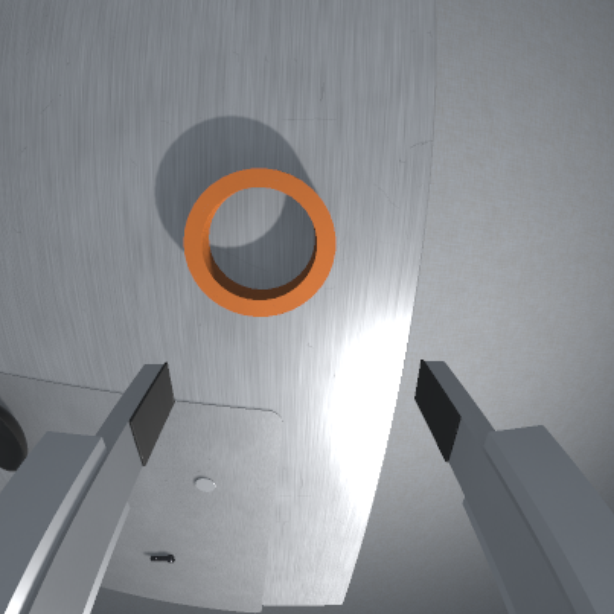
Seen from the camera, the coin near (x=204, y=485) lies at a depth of 34.1 centimeters.
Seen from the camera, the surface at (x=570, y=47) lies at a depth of 68.2 centimeters.
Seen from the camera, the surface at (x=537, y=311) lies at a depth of 96.9 centimeters.
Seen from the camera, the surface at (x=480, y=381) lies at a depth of 104.8 centimeters.
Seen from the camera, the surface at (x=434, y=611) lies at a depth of 172.6 centimeters.
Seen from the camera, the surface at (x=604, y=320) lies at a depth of 99.2 centimeters.
